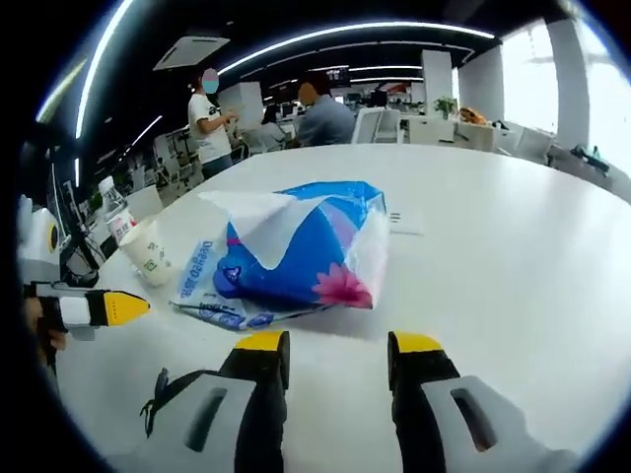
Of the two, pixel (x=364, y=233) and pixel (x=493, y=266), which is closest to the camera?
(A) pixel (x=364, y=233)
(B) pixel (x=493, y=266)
A
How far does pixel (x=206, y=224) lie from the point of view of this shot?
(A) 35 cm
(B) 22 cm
A
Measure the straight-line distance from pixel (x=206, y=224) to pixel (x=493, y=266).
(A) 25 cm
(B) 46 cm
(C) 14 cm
B
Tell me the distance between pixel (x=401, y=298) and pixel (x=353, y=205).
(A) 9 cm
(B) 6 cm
A
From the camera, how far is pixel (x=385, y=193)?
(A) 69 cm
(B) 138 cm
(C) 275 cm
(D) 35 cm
D
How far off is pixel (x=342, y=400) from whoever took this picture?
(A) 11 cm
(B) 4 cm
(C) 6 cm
A
